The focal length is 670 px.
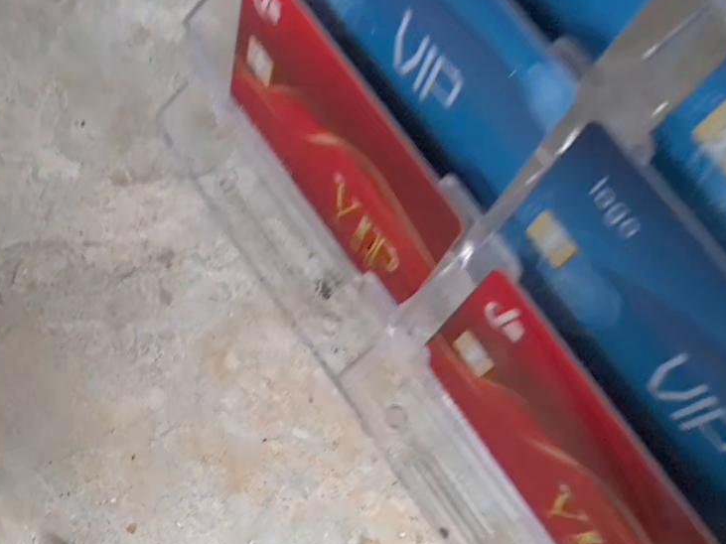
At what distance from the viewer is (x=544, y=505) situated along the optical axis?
17.9 cm

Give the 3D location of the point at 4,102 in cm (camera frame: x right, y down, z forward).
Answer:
(-14.5, -6.3, 26.5)

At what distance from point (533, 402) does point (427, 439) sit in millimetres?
62

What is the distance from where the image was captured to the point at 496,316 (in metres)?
0.16

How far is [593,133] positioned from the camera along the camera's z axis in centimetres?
14.0

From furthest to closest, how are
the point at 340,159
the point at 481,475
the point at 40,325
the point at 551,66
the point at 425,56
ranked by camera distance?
the point at 40,325, the point at 481,475, the point at 340,159, the point at 425,56, the point at 551,66

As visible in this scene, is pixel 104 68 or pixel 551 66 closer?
pixel 551 66

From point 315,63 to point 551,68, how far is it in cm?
6.2

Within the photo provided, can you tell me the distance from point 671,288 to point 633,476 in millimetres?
39

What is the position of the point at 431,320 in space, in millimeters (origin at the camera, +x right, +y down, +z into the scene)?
(17, 14, 184)

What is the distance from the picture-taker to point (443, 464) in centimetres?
21.9

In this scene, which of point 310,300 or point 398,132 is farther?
point 310,300

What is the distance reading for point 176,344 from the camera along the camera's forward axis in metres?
0.24

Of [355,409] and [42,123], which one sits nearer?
[355,409]

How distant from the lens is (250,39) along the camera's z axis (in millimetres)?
197

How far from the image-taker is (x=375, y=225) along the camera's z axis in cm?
18.7

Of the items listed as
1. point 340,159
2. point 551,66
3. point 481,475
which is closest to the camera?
point 551,66

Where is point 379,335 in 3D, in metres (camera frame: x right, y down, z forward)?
(0.004, 0.022, 0.229)

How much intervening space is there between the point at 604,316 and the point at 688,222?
2.8 centimetres

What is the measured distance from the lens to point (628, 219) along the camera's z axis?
0.463ft

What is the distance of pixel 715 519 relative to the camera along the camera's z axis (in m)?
0.15

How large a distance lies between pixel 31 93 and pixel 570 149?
21.4 centimetres

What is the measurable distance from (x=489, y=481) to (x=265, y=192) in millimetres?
120
